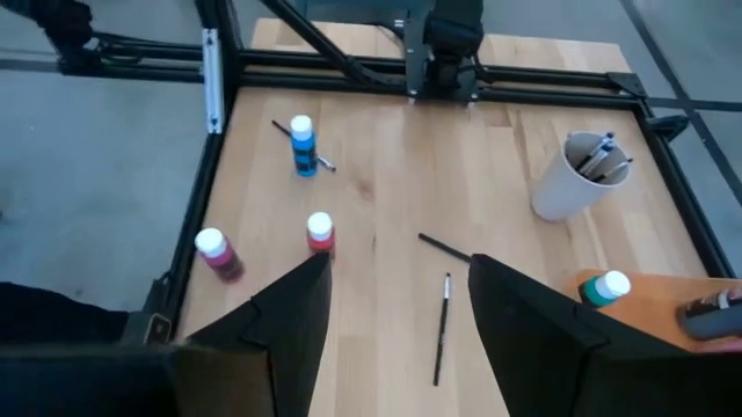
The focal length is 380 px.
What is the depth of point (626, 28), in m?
2.257
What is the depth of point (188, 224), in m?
0.509
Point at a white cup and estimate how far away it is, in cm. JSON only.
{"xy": [565, 192], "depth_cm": 48.8}
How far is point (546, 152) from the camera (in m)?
0.623
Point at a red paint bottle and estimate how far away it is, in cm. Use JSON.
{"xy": [215, 248], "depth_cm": 39.7}
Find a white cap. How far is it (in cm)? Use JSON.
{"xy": [320, 221], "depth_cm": 41.7}
